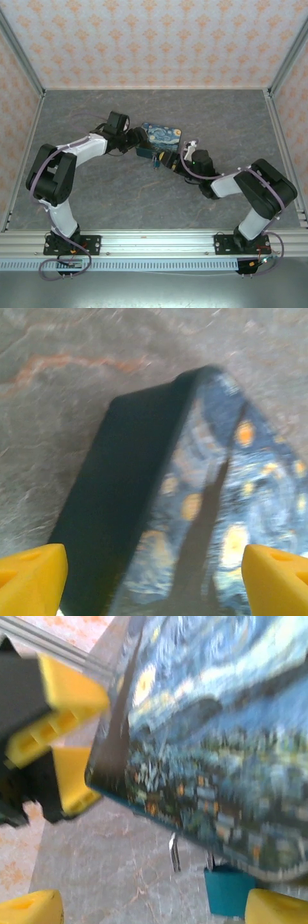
<question>Question for the scene: gripper goes 2 cm ahead in its facing direction — is the little blue padlock at (226, 889) still beyond it?</question>
<answer>Yes</answer>
<question>I need to line up with the little blue padlock at (226, 889). How far sideways?</question>
<answer>Right: 3.4 cm</answer>
